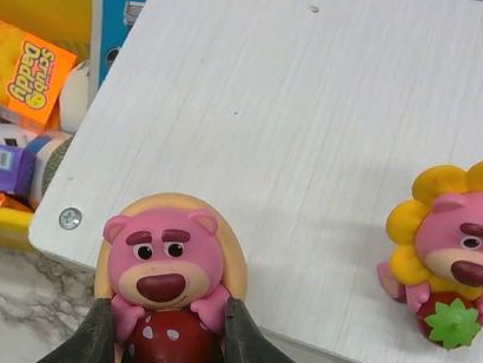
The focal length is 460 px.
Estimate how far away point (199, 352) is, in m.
0.097
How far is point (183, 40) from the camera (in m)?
0.260
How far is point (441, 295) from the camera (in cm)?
16.7
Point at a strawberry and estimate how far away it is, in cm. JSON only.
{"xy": [448, 317], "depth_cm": 16.1}
